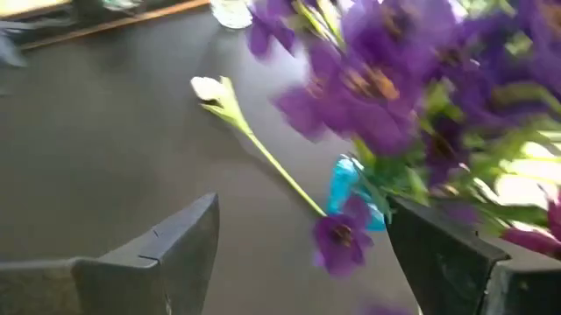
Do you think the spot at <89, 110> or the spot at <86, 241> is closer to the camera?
the spot at <86, 241>
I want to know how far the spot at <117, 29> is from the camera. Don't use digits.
fifty-three centimetres
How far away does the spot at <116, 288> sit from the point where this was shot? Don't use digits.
five centimetres
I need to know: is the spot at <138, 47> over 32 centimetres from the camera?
yes
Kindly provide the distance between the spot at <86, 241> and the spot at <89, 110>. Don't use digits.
twenty-one centimetres
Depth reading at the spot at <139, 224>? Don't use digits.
thirty-six centimetres
